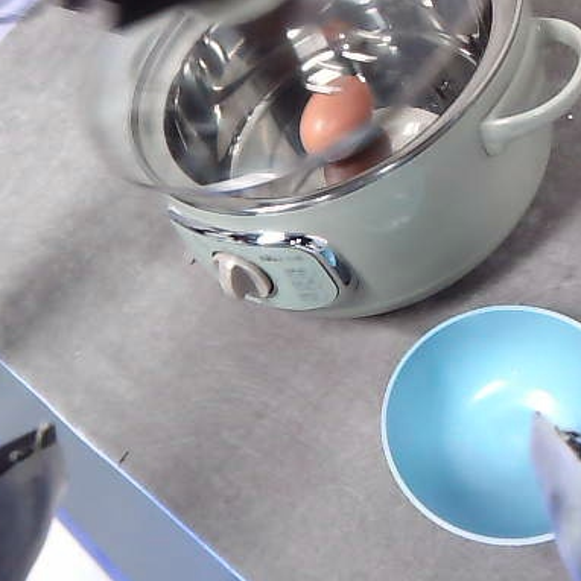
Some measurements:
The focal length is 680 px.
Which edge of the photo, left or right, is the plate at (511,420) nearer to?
Right.
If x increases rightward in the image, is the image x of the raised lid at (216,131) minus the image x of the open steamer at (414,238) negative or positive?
Negative.
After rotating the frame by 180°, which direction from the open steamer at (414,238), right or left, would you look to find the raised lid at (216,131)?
Right.
